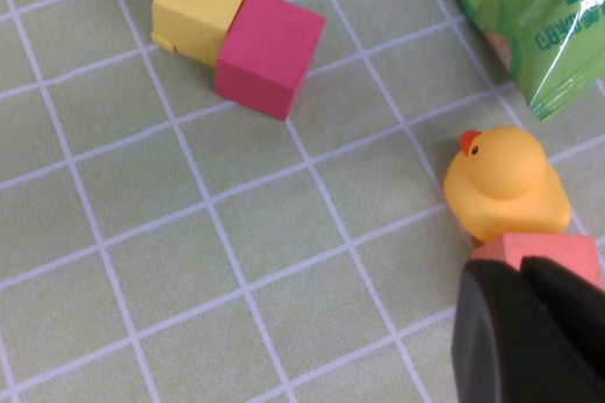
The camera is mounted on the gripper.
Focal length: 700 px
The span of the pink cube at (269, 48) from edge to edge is 0.037 metres.
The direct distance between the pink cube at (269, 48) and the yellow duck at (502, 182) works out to 0.109 metres.
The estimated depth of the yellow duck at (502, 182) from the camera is 0.281 metres.
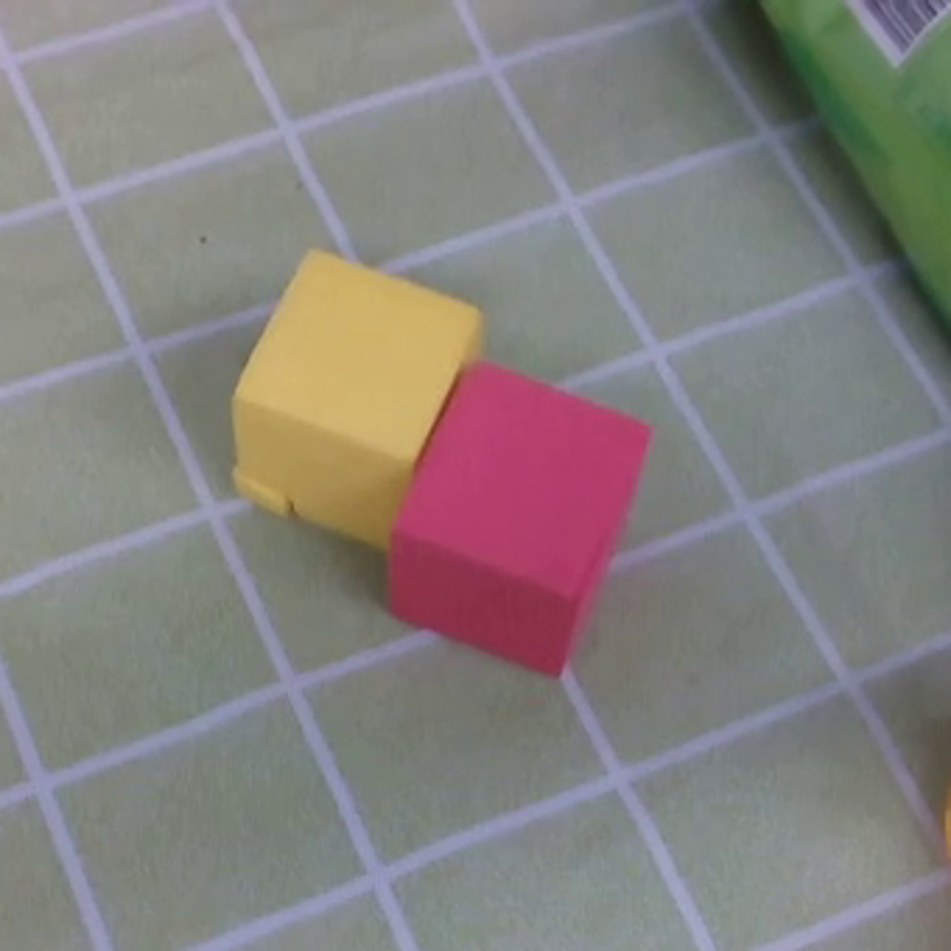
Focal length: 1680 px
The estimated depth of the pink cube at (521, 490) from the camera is 0.300 metres.
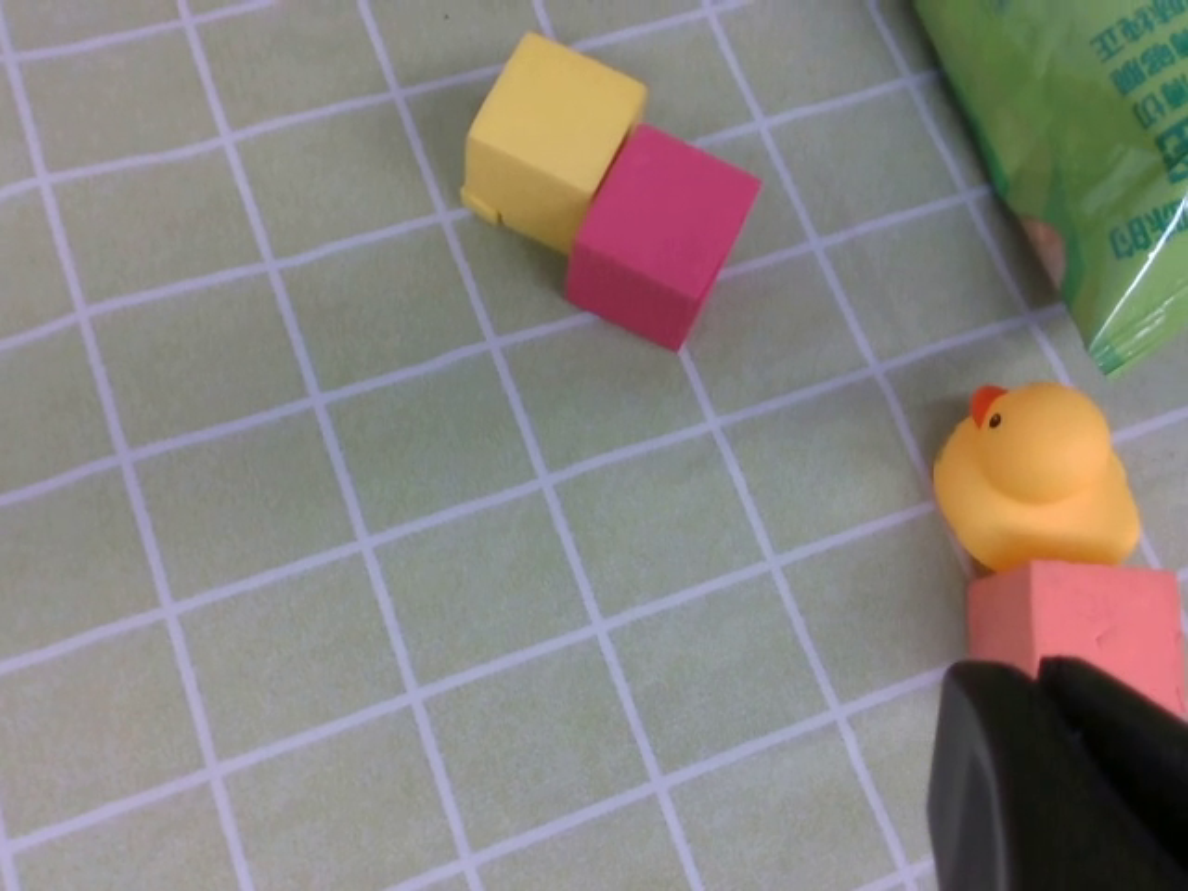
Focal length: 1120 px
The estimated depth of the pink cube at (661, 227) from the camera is 0.283 metres.
